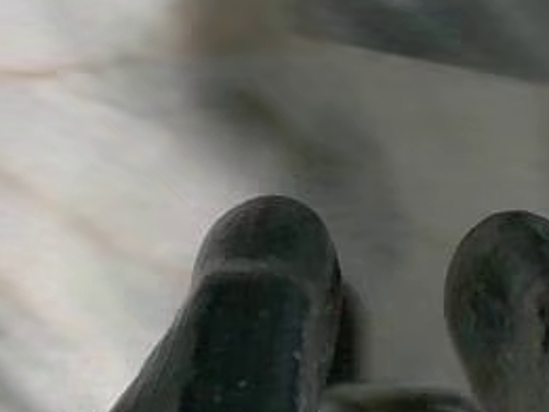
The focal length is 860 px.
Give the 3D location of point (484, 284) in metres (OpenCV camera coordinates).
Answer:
(0.022, 0.008, 0.089)

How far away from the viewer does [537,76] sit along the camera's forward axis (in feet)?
2.37

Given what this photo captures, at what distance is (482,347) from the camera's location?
90mm

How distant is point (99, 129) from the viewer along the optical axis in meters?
0.65

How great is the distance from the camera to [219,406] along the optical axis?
6.2 centimetres

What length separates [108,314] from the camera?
0.63 m

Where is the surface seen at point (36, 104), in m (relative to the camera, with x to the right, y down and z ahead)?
(-0.176, -0.076, 0.643)

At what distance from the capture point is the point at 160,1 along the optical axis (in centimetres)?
65.3

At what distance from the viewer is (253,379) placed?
0.211 feet

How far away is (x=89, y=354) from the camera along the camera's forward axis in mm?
630

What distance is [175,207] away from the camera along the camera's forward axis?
645 millimetres

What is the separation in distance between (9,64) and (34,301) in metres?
0.18

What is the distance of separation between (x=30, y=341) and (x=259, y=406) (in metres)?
0.60

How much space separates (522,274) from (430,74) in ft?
2.08

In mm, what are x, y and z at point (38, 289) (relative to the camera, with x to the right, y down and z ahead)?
(-171, 60, 633)
